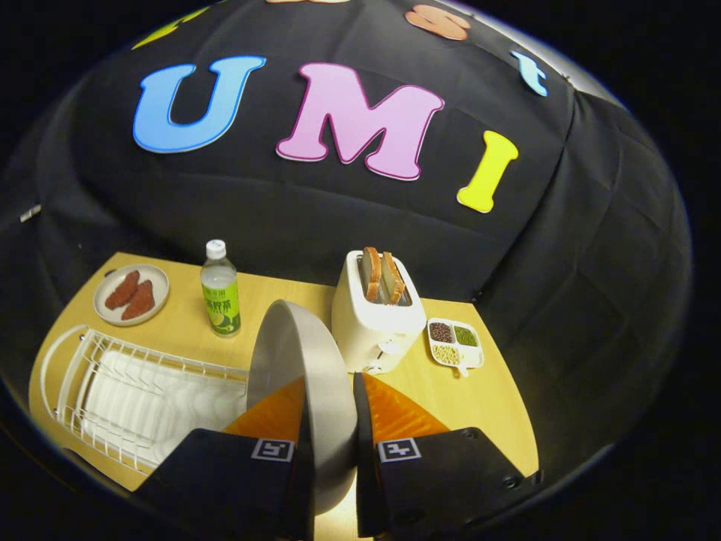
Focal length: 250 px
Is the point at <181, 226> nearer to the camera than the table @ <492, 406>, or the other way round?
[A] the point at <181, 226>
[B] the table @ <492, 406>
B
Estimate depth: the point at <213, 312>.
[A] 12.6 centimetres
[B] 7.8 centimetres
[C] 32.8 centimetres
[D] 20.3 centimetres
C
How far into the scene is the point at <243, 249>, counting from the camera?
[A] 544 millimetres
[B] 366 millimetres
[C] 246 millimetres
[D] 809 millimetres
A
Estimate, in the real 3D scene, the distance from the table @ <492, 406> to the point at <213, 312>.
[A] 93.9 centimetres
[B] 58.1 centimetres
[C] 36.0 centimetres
B
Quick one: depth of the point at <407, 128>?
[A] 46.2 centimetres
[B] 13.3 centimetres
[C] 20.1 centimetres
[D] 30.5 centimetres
A
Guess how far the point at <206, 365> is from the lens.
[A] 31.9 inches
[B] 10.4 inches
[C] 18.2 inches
B
